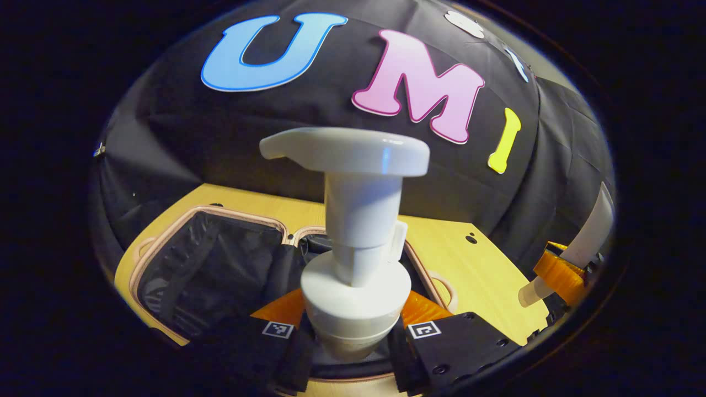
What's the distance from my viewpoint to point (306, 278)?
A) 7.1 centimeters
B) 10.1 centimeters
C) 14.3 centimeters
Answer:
A)
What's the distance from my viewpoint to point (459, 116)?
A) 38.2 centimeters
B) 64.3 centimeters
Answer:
A)
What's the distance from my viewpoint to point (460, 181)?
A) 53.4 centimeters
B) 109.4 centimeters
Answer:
A)
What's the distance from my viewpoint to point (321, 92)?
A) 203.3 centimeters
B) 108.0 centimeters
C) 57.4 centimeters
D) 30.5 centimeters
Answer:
D)
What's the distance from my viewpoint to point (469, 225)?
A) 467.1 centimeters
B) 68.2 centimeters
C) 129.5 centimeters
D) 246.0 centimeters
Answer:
B)
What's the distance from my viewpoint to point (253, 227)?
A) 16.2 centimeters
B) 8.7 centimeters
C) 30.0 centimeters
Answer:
C)
